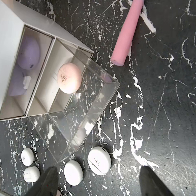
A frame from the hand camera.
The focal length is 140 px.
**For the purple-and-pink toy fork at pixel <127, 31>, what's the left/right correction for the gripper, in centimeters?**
Around 4.5 centimeters to the right.

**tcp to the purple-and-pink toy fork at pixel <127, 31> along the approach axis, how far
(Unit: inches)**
Around 7.2 inches to go.

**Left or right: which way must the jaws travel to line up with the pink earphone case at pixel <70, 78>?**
Left, that's it.

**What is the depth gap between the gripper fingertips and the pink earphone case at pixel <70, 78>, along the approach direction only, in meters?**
Estimated 0.156 meters.

